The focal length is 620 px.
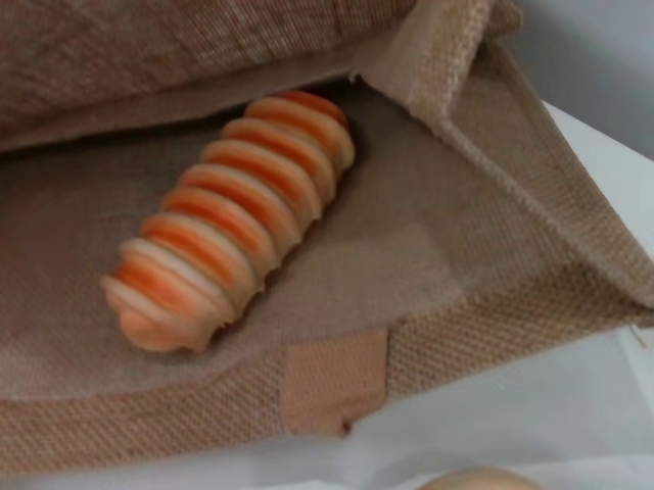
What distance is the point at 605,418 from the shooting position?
0.23 meters

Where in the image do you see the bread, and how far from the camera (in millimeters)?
(230, 218), 252 millimeters

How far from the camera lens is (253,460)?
0.770 ft

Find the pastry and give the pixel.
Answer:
(480, 480)

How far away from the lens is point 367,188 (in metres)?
0.29

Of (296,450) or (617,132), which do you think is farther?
(617,132)

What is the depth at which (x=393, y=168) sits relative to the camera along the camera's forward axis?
29.2 cm

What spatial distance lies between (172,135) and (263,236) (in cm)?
12.2

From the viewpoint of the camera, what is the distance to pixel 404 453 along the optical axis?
230mm

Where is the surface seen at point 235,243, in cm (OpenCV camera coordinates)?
(-4.0, -0.1, 24.9)

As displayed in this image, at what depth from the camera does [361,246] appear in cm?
26.4

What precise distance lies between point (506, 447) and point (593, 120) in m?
0.19

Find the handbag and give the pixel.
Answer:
[491,317]

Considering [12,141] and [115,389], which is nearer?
[115,389]

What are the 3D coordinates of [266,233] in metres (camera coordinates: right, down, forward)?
(-0.028, -0.005, 0.254)

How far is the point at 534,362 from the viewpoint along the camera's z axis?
0.25 m

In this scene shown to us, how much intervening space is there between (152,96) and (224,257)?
0.13 meters

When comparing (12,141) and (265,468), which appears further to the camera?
(12,141)

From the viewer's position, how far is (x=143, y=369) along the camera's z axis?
252 millimetres

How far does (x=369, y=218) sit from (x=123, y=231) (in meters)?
0.12
